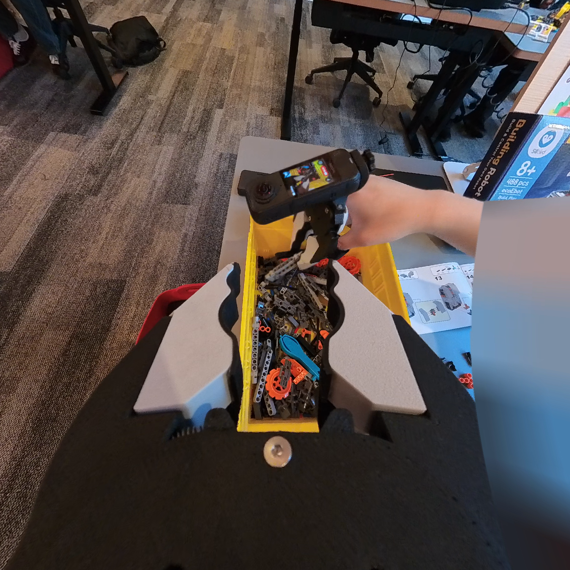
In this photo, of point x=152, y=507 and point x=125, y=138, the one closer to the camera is point x=152, y=507.
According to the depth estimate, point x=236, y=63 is 2.18 m from the camera.
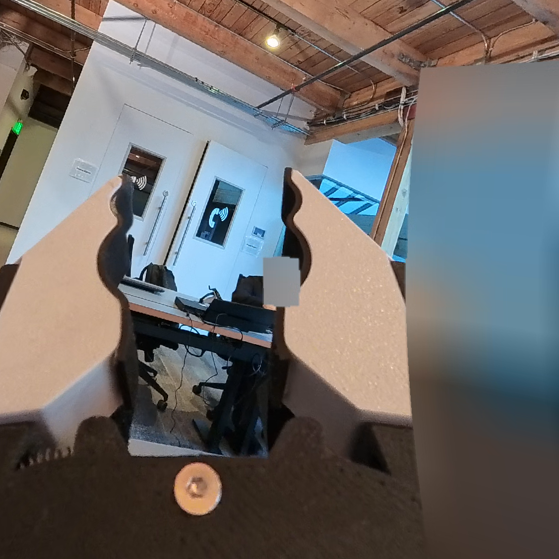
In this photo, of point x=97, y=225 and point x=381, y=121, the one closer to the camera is point x=97, y=225.
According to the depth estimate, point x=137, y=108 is 4.30 m from the camera.
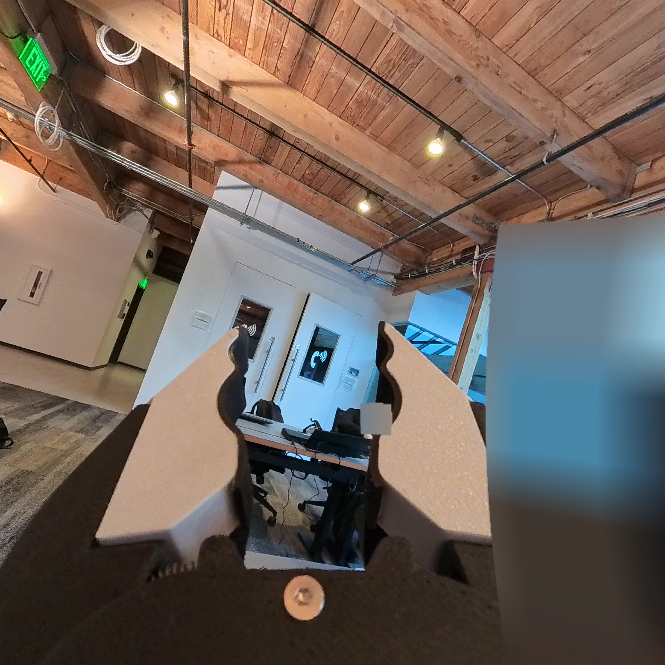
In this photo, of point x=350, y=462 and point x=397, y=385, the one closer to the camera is point x=397, y=385.
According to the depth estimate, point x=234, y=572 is 0.05 m from the camera.
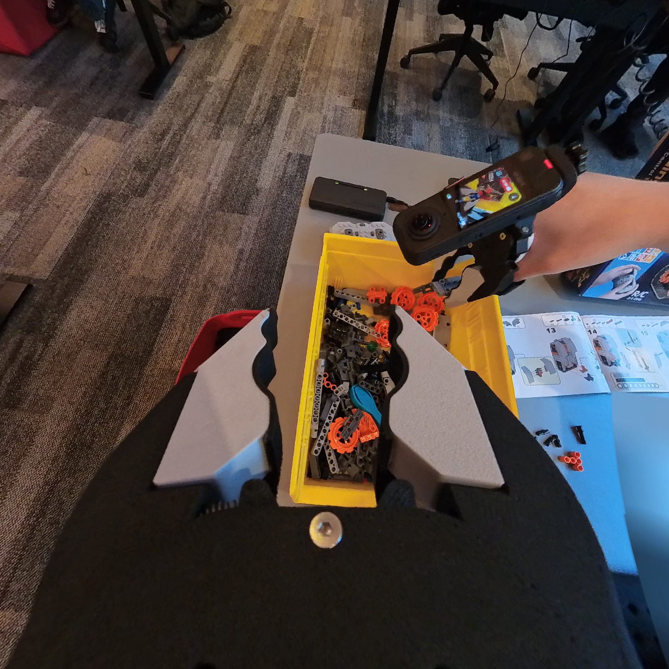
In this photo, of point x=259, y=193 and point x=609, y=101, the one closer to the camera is point x=259, y=193.
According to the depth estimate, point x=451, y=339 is 0.40 m from the camera.
